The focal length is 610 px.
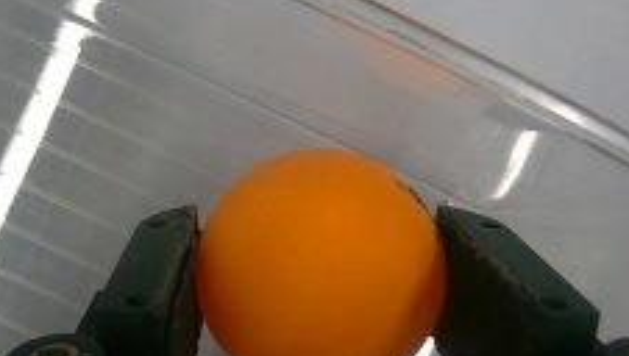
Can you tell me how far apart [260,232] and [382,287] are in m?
0.02

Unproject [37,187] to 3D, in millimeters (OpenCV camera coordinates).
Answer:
(-67, 2, 142)

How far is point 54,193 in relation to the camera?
0.467 ft

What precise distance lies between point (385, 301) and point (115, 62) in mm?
99

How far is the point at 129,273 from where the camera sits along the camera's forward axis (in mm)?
77

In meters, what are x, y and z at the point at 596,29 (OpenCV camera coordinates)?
(0.068, -0.036, 0.155)

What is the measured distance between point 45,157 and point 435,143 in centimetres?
9.5

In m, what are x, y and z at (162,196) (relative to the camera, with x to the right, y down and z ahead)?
(-0.037, 0.004, 0.145)

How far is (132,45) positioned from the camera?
0.14 metres

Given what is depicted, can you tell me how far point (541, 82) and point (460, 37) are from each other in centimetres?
2.3

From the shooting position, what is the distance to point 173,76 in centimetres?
14.5

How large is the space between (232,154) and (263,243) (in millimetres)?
71

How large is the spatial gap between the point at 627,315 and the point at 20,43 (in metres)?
0.17

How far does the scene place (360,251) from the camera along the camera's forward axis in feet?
0.25

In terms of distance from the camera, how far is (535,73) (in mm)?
154

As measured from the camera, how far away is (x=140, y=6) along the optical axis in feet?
0.48

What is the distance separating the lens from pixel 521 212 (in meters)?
0.15

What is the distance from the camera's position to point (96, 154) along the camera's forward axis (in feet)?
0.47
